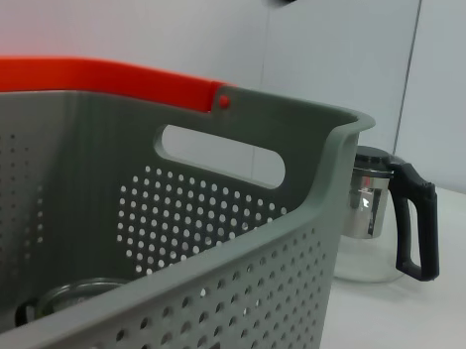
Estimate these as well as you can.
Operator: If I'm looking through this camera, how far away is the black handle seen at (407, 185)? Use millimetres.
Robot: 556 millimetres
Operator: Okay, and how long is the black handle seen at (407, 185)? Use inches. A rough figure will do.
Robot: 4 inches
